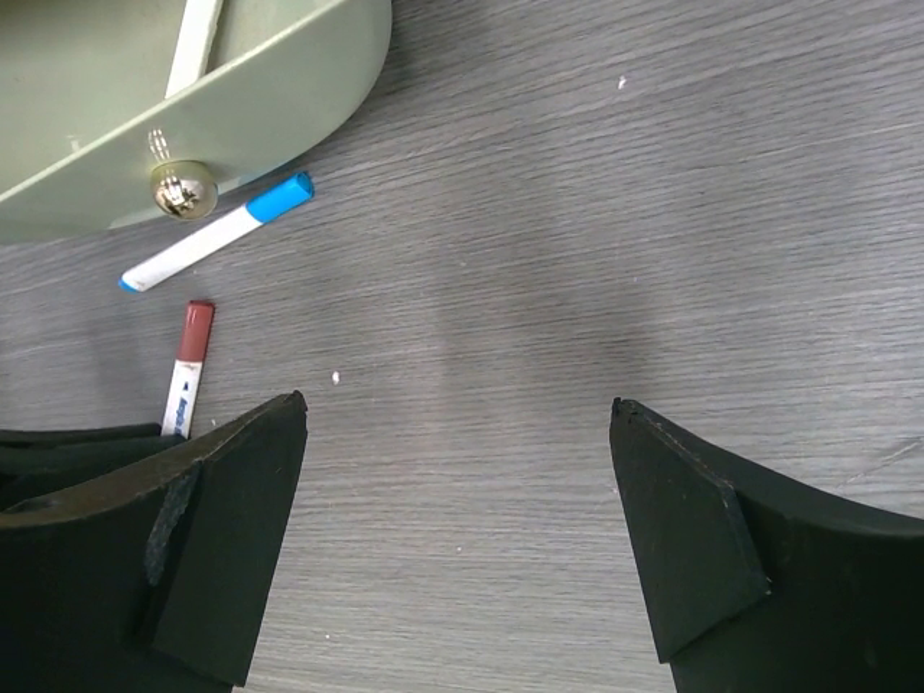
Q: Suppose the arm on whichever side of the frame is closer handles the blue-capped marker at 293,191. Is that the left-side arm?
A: Yes.
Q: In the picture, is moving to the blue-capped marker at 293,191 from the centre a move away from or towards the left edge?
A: Towards.
